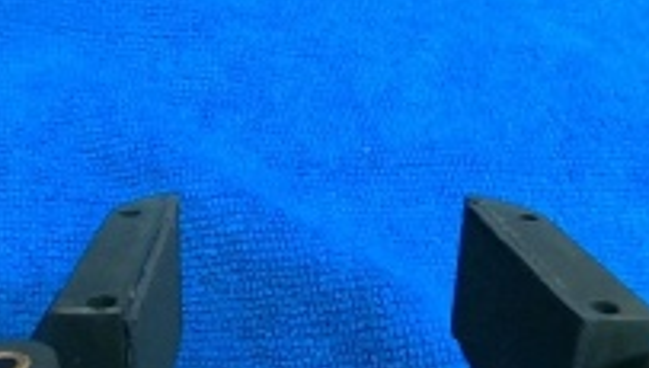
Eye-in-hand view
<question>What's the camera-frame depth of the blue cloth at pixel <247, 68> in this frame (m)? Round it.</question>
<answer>Approx. 0.19m</answer>
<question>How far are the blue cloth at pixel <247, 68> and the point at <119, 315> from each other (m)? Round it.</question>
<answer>Approx. 0.12m</answer>
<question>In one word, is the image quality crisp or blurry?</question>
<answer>Blurry</answer>
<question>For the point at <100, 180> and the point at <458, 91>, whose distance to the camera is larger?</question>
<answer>The point at <458, 91></answer>
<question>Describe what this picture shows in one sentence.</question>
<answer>Two dark gripper fingers, held apart, reach into view from the bottom of the frame against bright blue, towel-like fabric.</answer>
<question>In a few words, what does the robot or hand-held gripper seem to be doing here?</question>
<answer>Hovering open over a fabric surface</answer>
